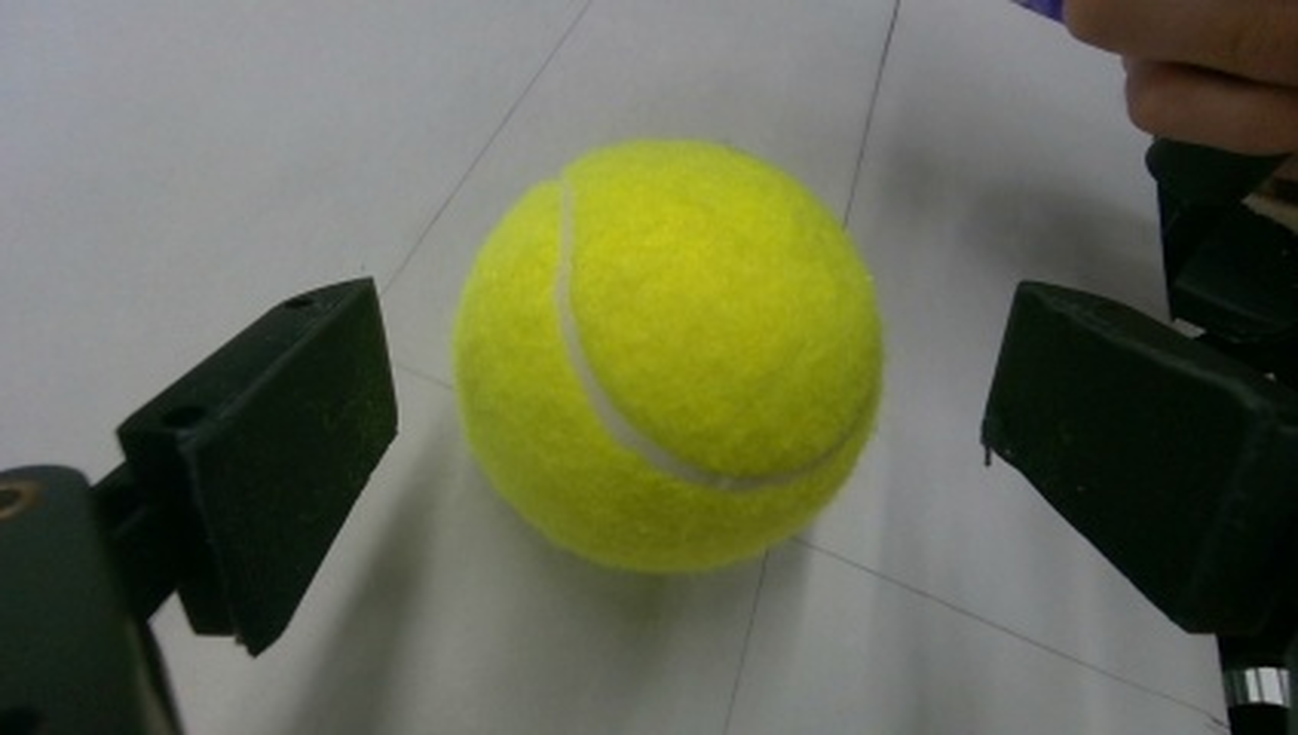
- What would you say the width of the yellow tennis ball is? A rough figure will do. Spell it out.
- six centimetres
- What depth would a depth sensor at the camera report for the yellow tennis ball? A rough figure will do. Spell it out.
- eight centimetres
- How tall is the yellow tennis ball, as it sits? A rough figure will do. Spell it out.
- seven centimetres
